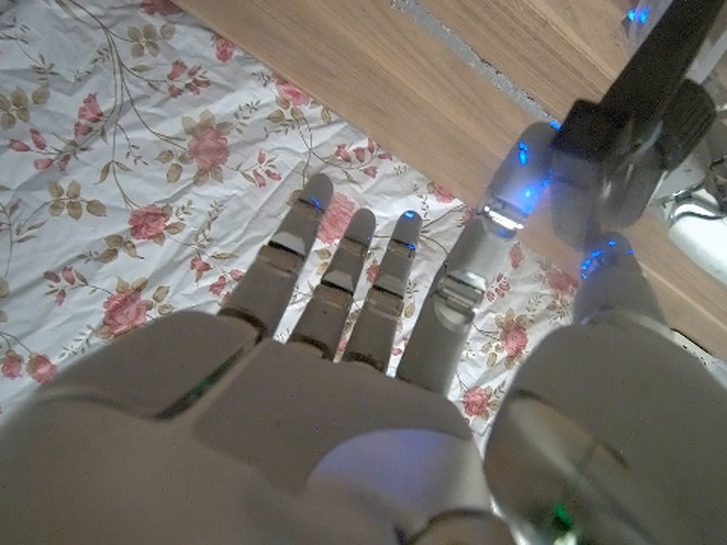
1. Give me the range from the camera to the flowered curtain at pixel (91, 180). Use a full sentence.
From where the picture was taken, the flowered curtain at pixel (91, 180) is about 49.5 centimetres away.
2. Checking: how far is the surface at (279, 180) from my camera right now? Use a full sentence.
The surface at (279, 180) appears at a camera distance of 53.6 centimetres.
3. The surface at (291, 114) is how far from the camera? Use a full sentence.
From the viewpoint of this photo, the surface at (291, 114) is 54.2 centimetres away.
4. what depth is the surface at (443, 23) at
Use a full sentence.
The surface at (443, 23) appears at a camera distance of 30.4 centimetres.
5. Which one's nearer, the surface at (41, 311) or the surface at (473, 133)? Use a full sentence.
Of the surface at (41, 311) and the surface at (473, 133), the shallower in depth is the surface at (473, 133).
